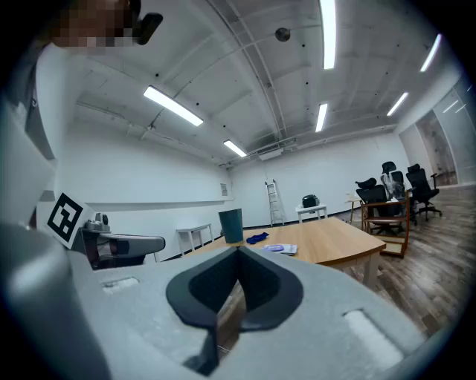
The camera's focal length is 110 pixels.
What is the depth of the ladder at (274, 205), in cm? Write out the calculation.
True size ~ 150.6 cm
Endpoints: (271, 183), (277, 220)
Size in the image = sqrt((277 - 271)**2 + (220 - 183)**2) = 37 px
Distance = focal length * true size / size in the image = 110 * 150.6 / 37 = 447.7 cm
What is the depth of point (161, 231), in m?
2.188
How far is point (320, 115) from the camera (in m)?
2.094
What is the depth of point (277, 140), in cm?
396.4
